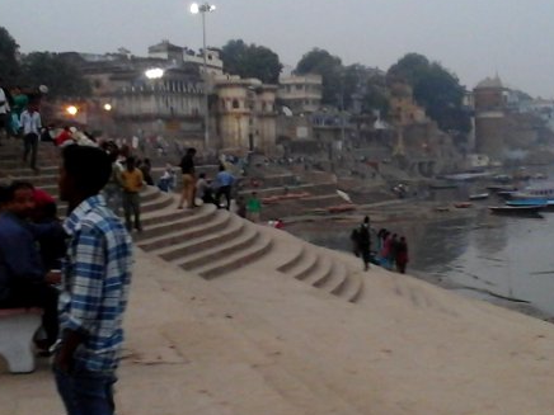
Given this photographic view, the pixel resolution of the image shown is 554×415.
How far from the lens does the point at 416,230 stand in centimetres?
4533

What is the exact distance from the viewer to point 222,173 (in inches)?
826

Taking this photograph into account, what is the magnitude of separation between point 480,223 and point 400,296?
33.0 m

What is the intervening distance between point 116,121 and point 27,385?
60669 mm

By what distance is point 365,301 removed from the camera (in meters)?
15.5

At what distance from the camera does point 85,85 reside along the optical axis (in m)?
57.5

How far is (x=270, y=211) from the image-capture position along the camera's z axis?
156ft

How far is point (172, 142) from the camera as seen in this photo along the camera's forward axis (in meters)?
60.3

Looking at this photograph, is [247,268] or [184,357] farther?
[247,268]

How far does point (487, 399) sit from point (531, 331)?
6.65 metres

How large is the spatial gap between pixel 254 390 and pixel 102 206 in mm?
2816

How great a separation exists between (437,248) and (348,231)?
492cm

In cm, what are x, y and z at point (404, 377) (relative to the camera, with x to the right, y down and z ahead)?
(129, 171, 905)

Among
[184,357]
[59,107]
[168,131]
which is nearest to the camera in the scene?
[184,357]

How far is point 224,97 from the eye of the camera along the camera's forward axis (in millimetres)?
71914

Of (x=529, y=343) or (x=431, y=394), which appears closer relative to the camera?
(x=431, y=394)

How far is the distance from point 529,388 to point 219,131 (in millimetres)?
63519

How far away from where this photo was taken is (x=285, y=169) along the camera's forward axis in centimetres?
6216

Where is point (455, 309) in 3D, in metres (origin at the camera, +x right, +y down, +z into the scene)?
(3.53, 2.00, 17.64)

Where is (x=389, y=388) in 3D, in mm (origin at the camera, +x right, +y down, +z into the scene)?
(1042, 1672, 8323)

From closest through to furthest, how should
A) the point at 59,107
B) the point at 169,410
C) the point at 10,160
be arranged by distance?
the point at 169,410
the point at 10,160
the point at 59,107

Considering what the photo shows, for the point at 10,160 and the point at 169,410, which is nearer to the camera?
the point at 169,410

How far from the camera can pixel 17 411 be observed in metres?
5.02
